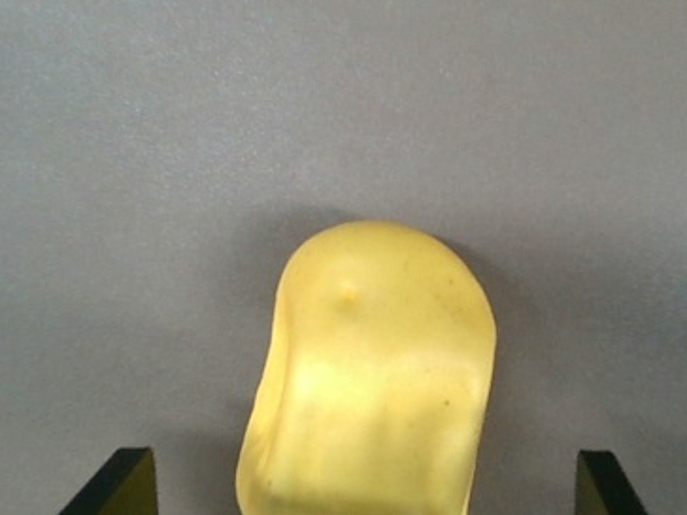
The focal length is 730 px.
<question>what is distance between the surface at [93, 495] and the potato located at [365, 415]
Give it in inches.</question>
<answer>2.0</answer>
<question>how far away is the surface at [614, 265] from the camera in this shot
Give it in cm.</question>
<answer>17.3</answer>
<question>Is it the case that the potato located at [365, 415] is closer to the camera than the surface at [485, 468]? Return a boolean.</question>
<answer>true</answer>
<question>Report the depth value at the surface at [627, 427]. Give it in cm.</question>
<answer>17.6</answer>
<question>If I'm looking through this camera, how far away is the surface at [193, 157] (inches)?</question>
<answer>7.1</answer>
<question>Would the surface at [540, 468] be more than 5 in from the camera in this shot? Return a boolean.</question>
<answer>true</answer>
